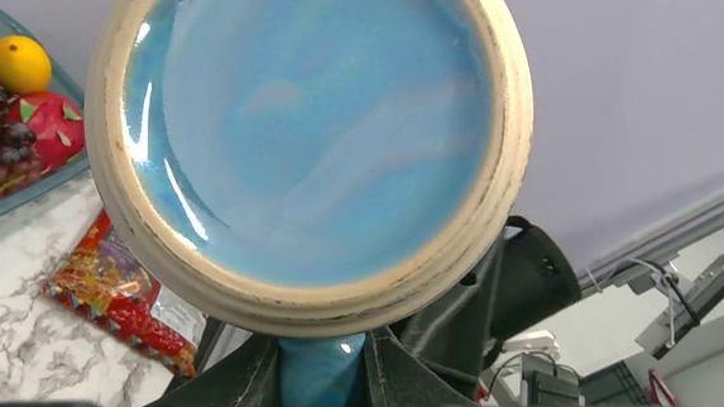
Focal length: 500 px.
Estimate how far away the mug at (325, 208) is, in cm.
8.9
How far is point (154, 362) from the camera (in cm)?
64.9
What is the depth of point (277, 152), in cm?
9.2
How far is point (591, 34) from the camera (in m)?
0.62
